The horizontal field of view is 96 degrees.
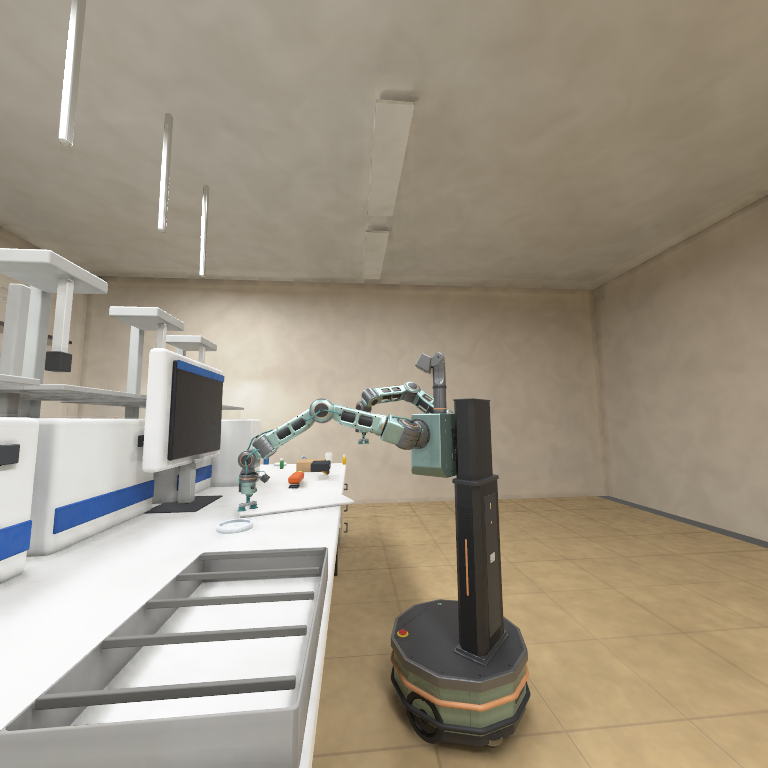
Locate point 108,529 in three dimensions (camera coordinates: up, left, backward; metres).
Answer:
(-0.555, 1.051, -1.312)

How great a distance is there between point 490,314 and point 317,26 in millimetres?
4165

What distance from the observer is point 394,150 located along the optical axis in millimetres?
2544

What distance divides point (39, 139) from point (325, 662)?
3975 mm

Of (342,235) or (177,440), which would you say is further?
(342,235)

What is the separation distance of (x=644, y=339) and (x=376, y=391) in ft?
14.876

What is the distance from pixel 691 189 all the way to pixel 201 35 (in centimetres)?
402.8

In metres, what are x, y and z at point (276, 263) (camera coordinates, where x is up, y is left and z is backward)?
(1.595, 1.423, -4.556)

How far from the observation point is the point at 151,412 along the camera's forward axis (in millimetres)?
1424

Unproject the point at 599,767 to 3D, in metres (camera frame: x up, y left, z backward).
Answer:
(-1.286, -0.723, -1.154)

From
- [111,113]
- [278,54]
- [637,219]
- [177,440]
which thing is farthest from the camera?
[637,219]

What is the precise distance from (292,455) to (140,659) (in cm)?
440.7

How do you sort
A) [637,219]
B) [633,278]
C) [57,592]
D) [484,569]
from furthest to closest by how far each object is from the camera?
[633,278] → [637,219] → [484,569] → [57,592]

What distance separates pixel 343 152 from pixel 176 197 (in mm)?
1699

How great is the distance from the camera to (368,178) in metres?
2.978

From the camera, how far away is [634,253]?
14.344 feet

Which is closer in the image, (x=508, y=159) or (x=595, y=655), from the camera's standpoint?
(x=595, y=655)

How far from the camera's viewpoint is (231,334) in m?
4.975

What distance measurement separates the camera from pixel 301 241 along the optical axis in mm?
4007

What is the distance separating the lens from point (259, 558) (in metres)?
0.888

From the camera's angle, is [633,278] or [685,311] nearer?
[685,311]

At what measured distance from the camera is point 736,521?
350.1 cm

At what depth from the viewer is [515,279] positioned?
16.886 feet
